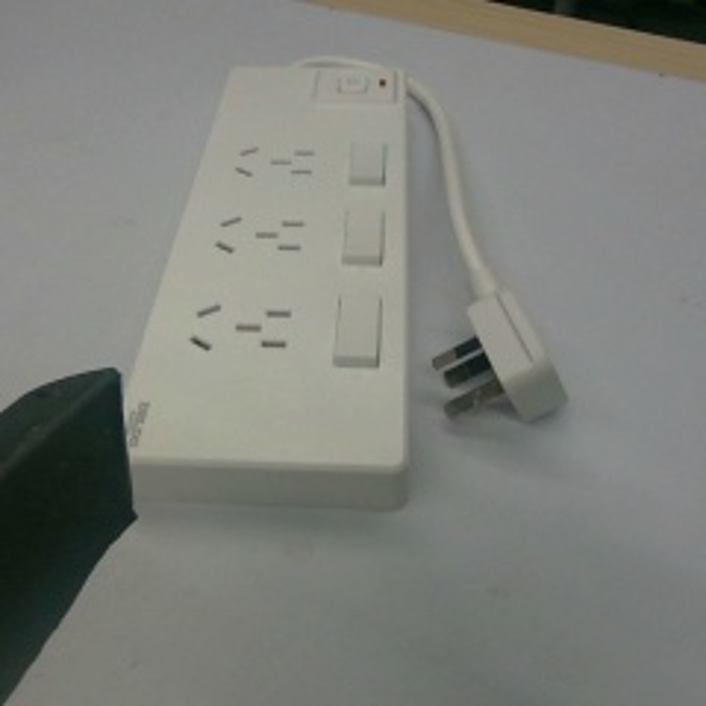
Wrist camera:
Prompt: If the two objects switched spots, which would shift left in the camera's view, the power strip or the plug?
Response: the plug

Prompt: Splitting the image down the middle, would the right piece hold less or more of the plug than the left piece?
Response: more

